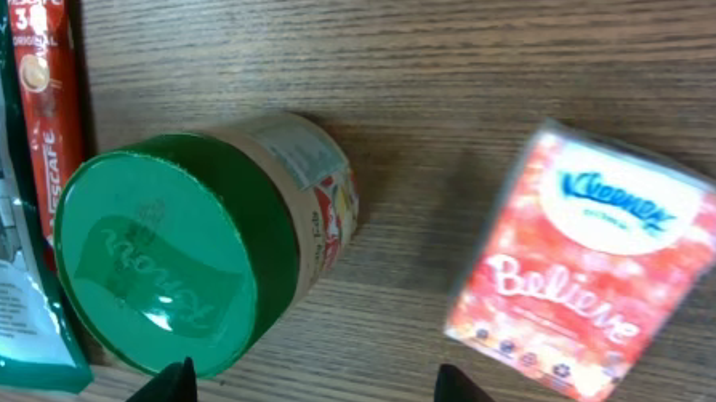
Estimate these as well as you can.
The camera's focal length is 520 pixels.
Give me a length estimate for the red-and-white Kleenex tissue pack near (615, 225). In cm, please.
about 7.4 centimetres
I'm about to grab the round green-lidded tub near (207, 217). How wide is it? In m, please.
about 0.061 metres
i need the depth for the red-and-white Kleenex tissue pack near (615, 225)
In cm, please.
about 14.1 centimetres
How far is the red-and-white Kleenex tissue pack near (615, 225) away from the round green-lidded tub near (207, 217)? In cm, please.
about 10.9 centimetres
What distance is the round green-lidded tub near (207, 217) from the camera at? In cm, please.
about 12.3 centimetres
